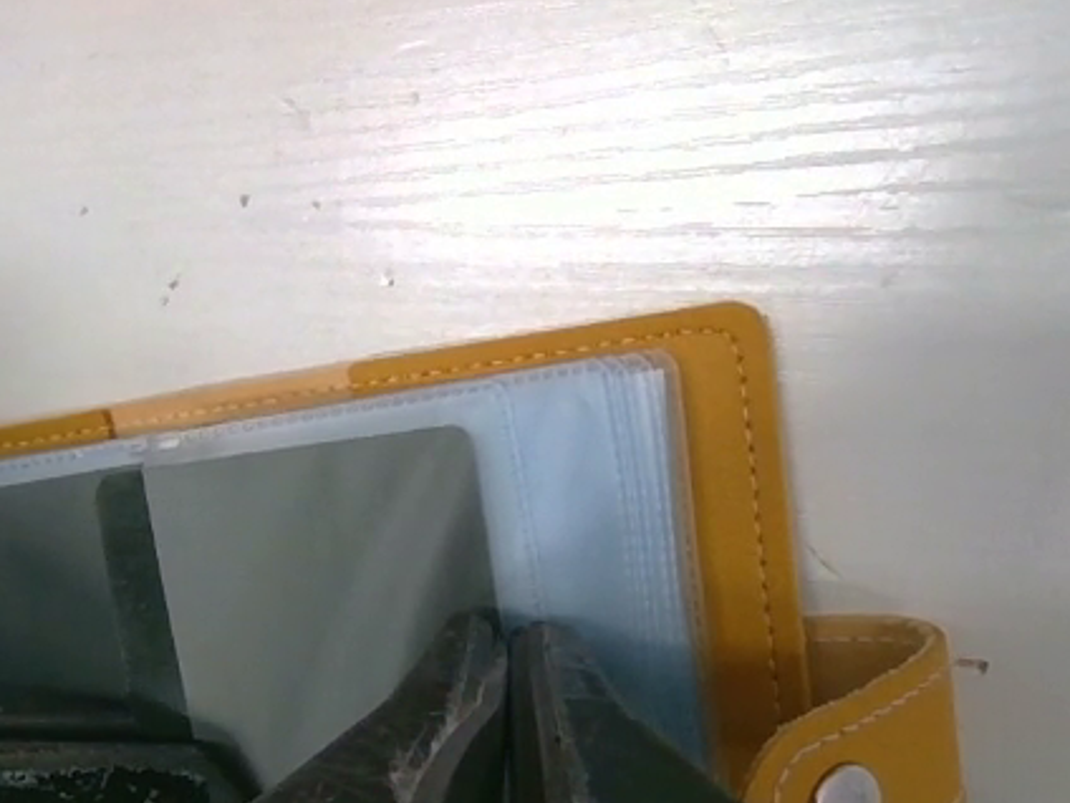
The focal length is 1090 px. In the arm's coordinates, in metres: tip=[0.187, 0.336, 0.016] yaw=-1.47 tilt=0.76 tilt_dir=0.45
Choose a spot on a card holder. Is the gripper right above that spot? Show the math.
Card holder: pixel (733, 483)
Where the gripper would land: (508, 649)
Gap right in the picture ≈ 0.030 m
Gap up in the picture ≈ 0.024 m
Picture right, in the arm's axes = (cos(yaw), sin(yaw)) = (cos(-1.47), sin(-1.47)) = (0.101, -0.995)
Picture up, in the arm's axes = (-sin(yaw), cos(yaw)) = (0.995, 0.101)
Move = gap right × picture right + gap up × picture up = 0.030 × (0.101, -0.995) + 0.024 × (0.995, 0.101) = (0.027, -0.027) m
Goal = tip + move = (0.187, 0.336) + (0.027, -0.027) = (0.214, 0.309) m
Length of the move = √(0.027² + (-0.027)²) = 0.038 m
Lined up (within 0.02 m)? 0.038 ≥ 0.02, so no
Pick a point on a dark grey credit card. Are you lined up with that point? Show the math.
Dark grey credit card: pixel (324, 571)
Where the gripper would land: (508, 649)
Gap right in the picture ≈ -0.027 m
Gap up in the picture ≈ 0.009 m
Picture right, in the arm's axes = (cos(yaw), sin(yaw)) = (cos(-1.47), sin(-1.47)) = (0.101, -0.995)
Picture up, in the arm's axes = (-sin(yaw), cos(yaw)) = (0.995, 0.101)
Move = gap right × picture right + gap up × picture up = -0.027 × (0.101, -0.995) + 0.009 × (0.995, 0.101) = (0.006, 0.028) m
Goal = tip + move = (0.187, 0.336) + (0.006, 0.028) = (0.193, 0.364) m
Length of the move = √(0.006² + 0.028²) = 0.029 m
Lined up (within 0.02 m)? 0.029 ≥ 0.02, so no
